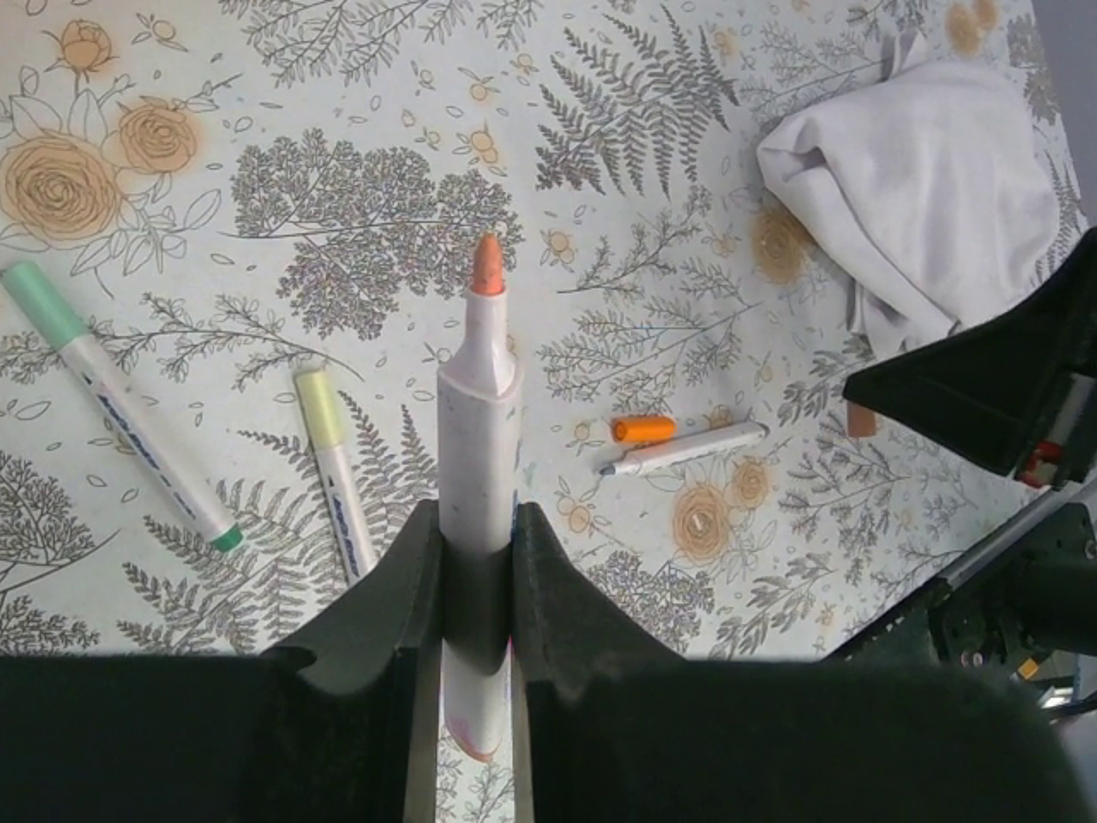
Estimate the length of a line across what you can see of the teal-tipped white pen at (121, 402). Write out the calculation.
Real size ≈ 12.4 cm
Endpoints: (14, 267), (236, 548)
Size in the image = √((236 - 14)² + (548 - 267)²) = 358 px
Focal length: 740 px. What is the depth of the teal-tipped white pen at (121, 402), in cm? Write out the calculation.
Distance = focal length · real size / size in the image = 740 · 12.4 / 358 = 25.6 cm
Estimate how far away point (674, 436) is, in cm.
38.6
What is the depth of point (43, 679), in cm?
3.4
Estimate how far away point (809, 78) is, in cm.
45.9
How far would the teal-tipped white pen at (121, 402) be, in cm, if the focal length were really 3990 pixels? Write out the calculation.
Distance = focal length · real size / size in the image = 3990 · 12.4 / 358 = 138.2 cm
